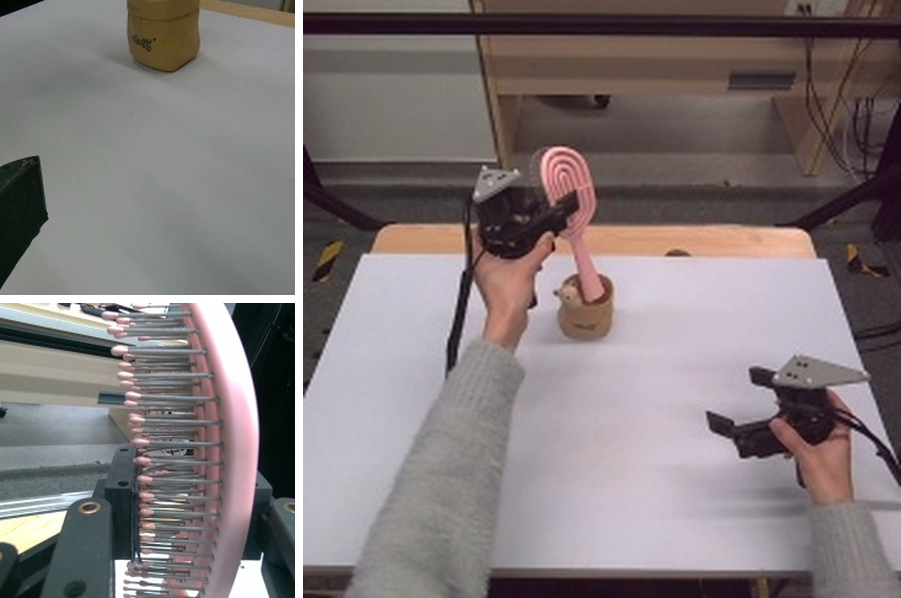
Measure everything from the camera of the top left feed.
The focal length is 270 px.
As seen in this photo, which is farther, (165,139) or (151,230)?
(165,139)

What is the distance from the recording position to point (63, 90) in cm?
30.3

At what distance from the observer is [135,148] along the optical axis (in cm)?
22.4

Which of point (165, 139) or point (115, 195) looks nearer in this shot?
point (115, 195)

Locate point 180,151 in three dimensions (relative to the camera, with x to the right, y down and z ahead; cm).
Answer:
(2.6, 0.3, 21.4)

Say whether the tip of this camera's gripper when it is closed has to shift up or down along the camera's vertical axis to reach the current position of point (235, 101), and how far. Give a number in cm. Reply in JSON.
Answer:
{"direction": "up", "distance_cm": 5.0}

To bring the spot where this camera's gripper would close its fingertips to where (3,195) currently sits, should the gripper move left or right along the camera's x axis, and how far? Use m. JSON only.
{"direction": "left", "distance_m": 0.047}

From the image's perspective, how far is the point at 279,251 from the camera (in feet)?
0.49

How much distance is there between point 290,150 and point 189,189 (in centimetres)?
8.3

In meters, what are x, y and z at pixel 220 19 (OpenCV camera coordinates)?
(0.106, -0.187, 0.385)

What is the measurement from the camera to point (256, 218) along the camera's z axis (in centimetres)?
16.5

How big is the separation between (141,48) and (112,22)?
0.17m

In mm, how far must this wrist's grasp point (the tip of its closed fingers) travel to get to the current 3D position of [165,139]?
114

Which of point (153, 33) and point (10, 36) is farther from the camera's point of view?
point (10, 36)

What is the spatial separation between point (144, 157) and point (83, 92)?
0.13 meters

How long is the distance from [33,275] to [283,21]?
17.02 inches

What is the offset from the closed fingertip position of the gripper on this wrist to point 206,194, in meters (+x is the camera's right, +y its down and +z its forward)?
(0.030, 0.026, 0.070)

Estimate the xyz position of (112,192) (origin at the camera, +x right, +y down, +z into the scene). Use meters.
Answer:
(-0.025, 0.033, 0.194)

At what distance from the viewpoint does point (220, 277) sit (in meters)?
0.14

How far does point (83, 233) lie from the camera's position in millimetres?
175

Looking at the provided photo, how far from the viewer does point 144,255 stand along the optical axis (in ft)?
0.52

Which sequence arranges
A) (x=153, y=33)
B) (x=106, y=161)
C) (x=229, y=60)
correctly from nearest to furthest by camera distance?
1. (x=106, y=161)
2. (x=153, y=33)
3. (x=229, y=60)

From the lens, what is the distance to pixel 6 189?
0.229 feet

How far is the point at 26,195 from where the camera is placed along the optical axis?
7.9cm

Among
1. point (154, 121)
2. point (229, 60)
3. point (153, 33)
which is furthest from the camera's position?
point (229, 60)

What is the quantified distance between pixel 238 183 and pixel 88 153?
0.12 metres

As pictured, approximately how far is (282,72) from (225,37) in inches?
4.04
